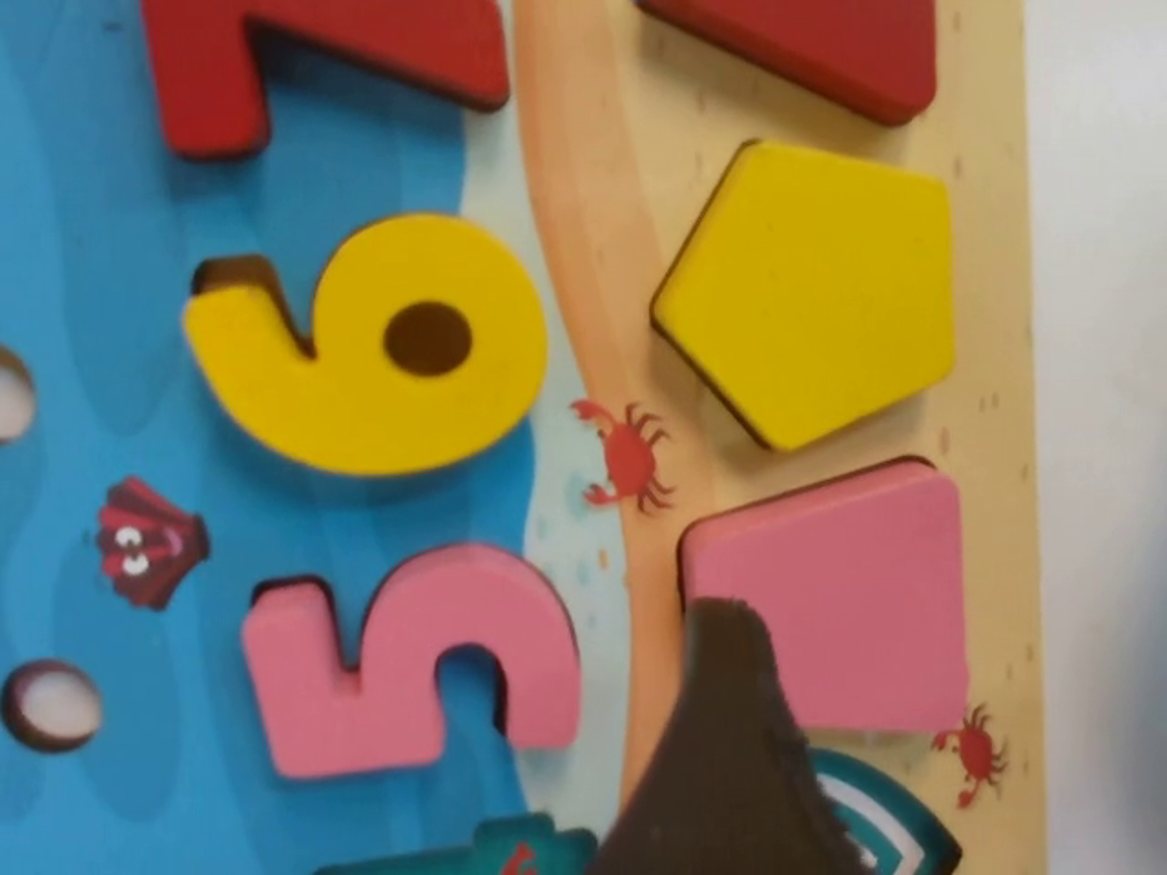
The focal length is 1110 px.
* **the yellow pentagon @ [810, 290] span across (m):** 0.034
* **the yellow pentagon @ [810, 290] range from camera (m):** 0.128
